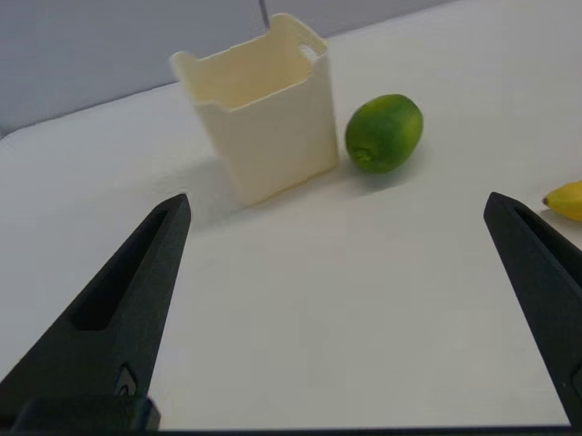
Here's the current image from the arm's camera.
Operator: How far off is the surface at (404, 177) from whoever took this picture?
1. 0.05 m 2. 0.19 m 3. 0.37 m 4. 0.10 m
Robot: 3
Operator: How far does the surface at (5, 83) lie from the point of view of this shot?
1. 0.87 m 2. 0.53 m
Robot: 2
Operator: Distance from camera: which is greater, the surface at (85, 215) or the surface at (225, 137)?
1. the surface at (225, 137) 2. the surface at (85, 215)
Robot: 2
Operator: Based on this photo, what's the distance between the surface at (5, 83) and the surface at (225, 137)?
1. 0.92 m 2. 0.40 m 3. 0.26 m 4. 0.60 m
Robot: 2
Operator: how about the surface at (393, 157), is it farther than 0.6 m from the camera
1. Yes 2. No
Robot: 2
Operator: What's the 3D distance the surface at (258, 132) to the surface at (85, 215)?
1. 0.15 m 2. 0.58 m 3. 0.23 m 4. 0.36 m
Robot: 3
